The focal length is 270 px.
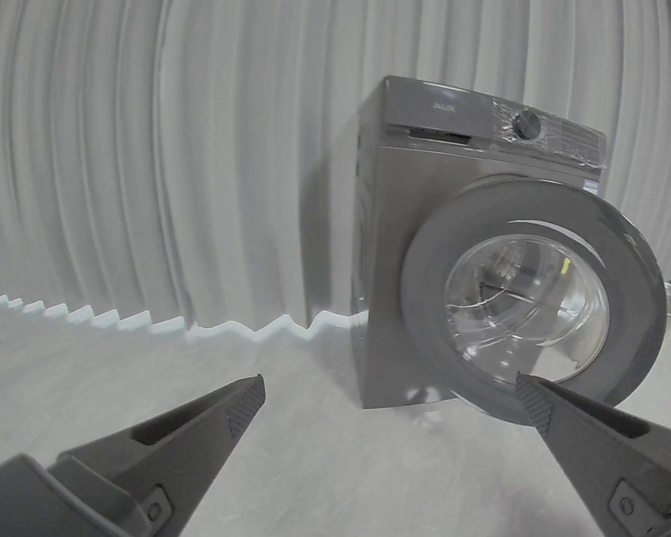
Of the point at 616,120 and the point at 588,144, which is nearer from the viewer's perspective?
the point at 588,144

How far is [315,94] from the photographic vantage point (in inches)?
29.73

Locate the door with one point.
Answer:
(529, 304)

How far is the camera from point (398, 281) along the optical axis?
1.796ft

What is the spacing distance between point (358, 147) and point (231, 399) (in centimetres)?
84.0

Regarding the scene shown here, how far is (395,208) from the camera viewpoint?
480 mm

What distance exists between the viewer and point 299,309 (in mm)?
1064

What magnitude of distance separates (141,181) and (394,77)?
2.959 ft

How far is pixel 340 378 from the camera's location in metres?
0.878

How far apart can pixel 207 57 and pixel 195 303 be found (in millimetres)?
867

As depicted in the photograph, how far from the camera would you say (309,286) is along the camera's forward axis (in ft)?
3.341

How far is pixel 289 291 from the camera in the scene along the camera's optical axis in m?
1.043

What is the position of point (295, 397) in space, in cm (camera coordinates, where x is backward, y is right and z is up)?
(-80.9, -13.4, -40.3)

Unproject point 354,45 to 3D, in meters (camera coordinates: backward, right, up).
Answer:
(-0.689, 0.033, 0.713)

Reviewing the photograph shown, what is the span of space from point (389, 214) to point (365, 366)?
39.1 centimetres

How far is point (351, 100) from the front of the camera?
770 mm

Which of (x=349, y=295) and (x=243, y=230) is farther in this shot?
(x=349, y=295)
